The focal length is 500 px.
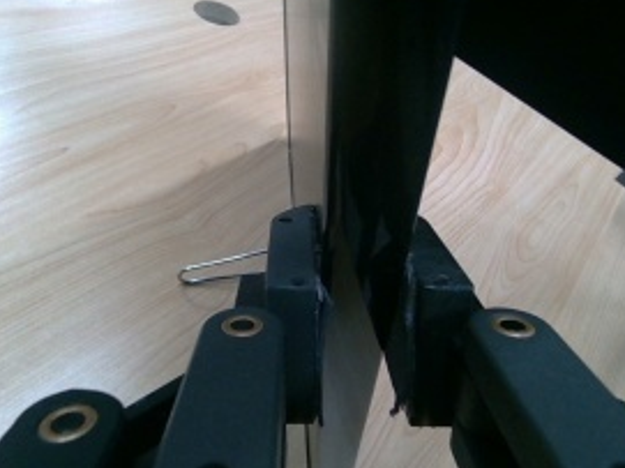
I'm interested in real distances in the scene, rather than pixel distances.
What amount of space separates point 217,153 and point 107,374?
191mm

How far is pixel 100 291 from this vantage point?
0.28 metres

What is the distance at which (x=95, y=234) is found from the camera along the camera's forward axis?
0.30 meters

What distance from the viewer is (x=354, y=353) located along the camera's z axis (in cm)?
9.4

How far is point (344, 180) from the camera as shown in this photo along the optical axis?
77mm

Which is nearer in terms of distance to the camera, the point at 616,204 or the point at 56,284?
the point at 56,284

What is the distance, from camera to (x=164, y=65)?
432 mm

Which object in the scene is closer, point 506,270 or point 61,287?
point 61,287

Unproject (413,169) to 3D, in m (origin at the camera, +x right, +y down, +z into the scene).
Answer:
(0.014, -0.009, 0.072)

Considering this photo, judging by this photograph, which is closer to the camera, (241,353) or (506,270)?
(241,353)

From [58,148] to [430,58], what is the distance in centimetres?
33.0

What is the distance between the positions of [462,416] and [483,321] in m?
0.02

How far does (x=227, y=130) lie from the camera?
40.3cm

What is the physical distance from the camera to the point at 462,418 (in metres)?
0.08

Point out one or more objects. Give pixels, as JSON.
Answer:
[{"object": "bent wire clip", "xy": [215, 268]}]

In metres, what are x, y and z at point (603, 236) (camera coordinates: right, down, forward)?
(0.276, 0.002, 0.484)

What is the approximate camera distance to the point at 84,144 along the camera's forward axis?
13.50 inches

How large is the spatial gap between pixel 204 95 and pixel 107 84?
7.7 cm
